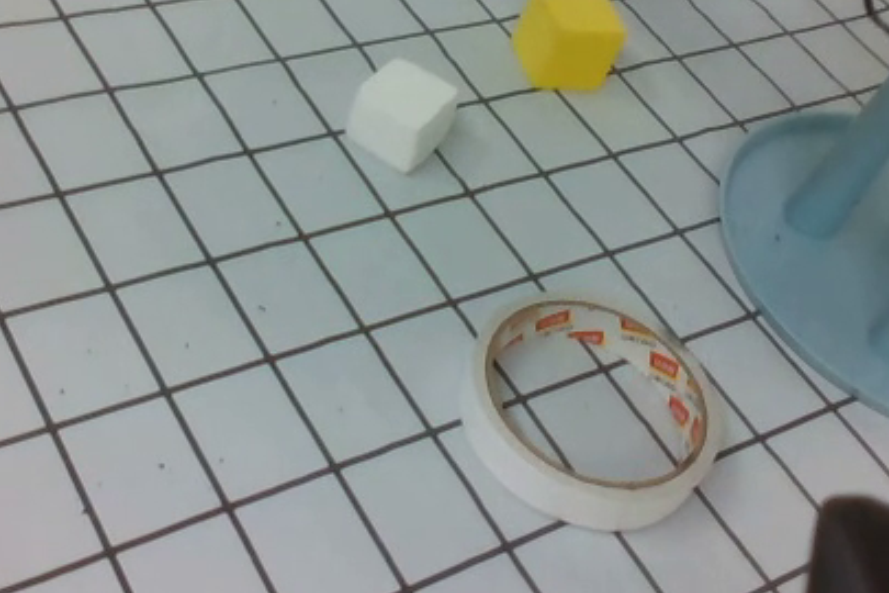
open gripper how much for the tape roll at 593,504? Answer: From the image, the width of the tape roll at 593,504 is estimated at 8.5 cm.
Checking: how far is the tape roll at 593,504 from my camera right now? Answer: The camera sees the tape roll at 593,504 at a depth of 43.0 cm.
